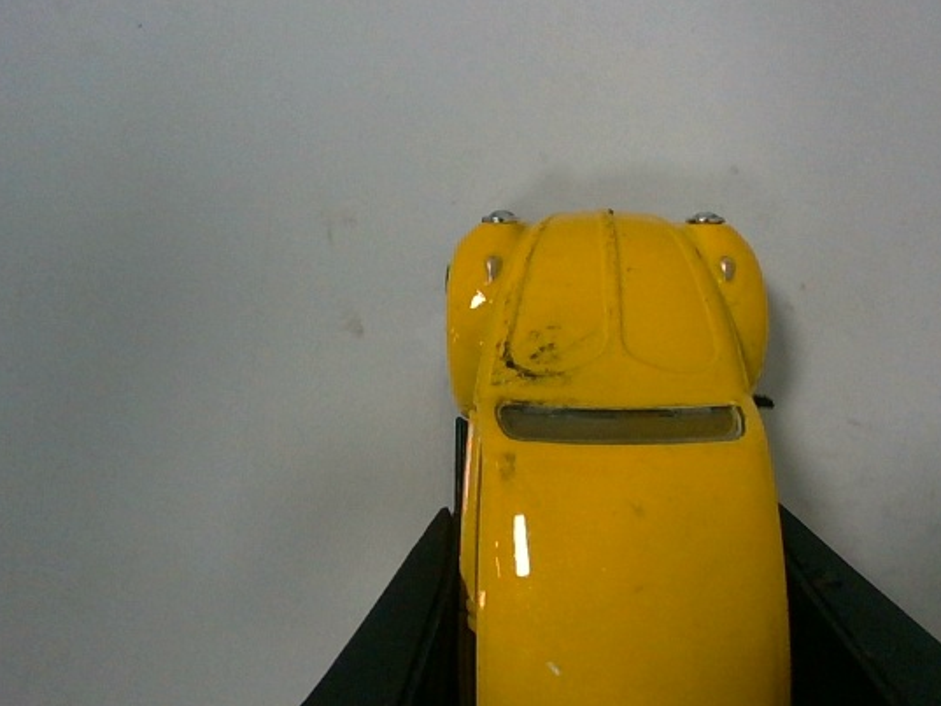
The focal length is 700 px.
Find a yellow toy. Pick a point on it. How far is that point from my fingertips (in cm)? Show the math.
Where the fingertips would meet: at (572, 522), depth ≈ 10.0 cm
Yellow toy: at (628, 647), depth ≈ 7.1 cm
Forward = object depth − fingertip depth = 7.1 − 10.0 = -2.9 cm
Right of the fingertips ≈ 0.4 cm
Down from the fingertips ≈ 0.6 cm
Total distance = √(forward² + right² + down²) = √((-2.9)² + 0.4² + 0.6²) = 3.0 cm
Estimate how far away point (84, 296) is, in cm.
12.1
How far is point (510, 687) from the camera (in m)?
0.071
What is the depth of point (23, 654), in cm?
10.4
